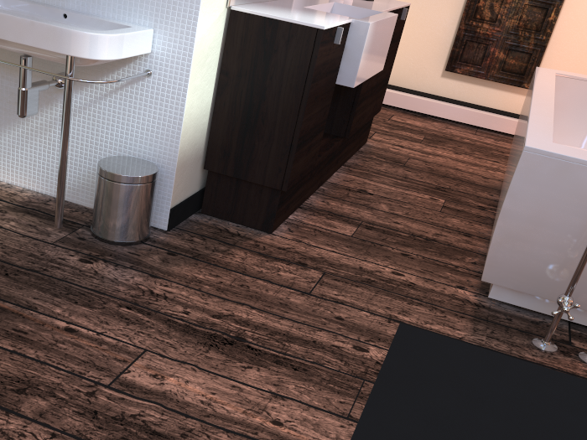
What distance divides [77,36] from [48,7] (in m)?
0.41

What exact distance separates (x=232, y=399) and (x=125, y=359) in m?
0.33

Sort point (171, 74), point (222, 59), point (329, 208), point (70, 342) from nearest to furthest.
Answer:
point (70, 342), point (171, 74), point (222, 59), point (329, 208)

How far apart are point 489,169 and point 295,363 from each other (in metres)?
2.77

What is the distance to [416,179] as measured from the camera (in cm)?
412

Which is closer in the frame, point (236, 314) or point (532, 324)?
point (236, 314)

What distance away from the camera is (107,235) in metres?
2.69

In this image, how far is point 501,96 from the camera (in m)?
5.69

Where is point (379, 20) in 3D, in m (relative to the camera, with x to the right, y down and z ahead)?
(0.36, -0.85, 3.20)

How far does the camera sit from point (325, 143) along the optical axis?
371cm

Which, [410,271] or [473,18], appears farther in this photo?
[473,18]

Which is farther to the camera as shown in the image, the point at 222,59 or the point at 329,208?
the point at 329,208

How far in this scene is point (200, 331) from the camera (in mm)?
2260

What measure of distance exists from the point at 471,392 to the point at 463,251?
2.55 metres

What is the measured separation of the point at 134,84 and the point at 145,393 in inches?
49.1

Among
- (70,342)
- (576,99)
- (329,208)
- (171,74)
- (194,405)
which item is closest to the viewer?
(194,405)

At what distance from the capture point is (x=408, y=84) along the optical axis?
5869mm

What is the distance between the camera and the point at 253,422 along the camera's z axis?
1.91 m

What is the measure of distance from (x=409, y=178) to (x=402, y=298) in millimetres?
1502

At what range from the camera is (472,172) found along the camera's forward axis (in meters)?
4.47

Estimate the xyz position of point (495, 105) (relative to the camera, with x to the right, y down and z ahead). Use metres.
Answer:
(1.53, -0.87, 5.73)

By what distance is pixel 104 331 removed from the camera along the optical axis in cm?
216

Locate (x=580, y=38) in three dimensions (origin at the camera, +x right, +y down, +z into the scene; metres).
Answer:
(2.04, -1.29, 5.40)
